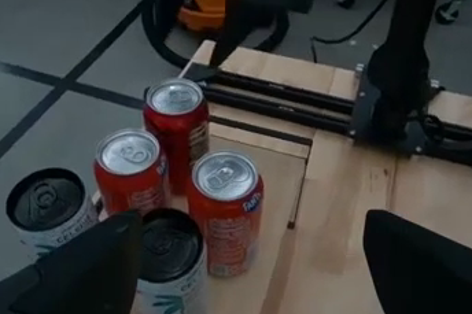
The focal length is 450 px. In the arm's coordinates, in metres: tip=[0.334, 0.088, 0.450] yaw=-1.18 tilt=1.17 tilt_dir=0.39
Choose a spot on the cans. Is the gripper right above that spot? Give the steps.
Cans: at (228, 209)
Spot straight below the gripper: below the image
Gap right in the image ≈ -0.002 m
Gap up in the image ≈ 0.160 m
Image right, in the arm's axes = (cos(yaw), sin(yaw)) = (cos(-1.18), sin(-1.18)) = (0.381, -0.925)
Image up, in the arm's axes = (-sin(yaw), cos(yaw)) = (0.925, 0.381)
Move = gap right * image right + gap up * image up = -0.002 * (0.381, -0.925) + 0.160 * (0.925, 0.381) = (0.147, 0.063) m
New position = tip + move = (0.334, 0.088) + (0.147, 0.063) = (0.481, 0.151) m
Distance to move = sqrt(0.147^2 + 0.063^2) = 0.160 m
Lined up (within 0.02 m)? 0.160 >= 0.02, so no
